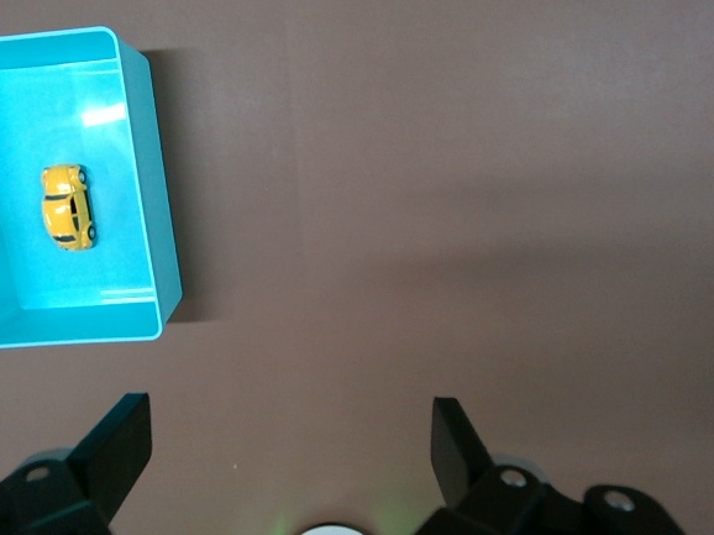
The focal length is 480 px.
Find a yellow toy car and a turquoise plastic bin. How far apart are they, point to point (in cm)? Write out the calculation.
Yellow toy car: pixel (64, 206), depth ≈ 55.5 cm
Turquoise plastic bin: pixel (17, 105), depth ≈ 57.0 cm
Difference in the image plane ≈ 13.9 cm
Depth difference = 57.0 - 55.5 = 1.5 cm
Straight-line distance = √(difference in the image plane² + depth difference²) = √(13.9² + 1.5²) = 14.0 cm
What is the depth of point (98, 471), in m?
0.117
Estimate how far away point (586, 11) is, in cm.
53.0
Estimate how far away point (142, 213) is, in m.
0.491
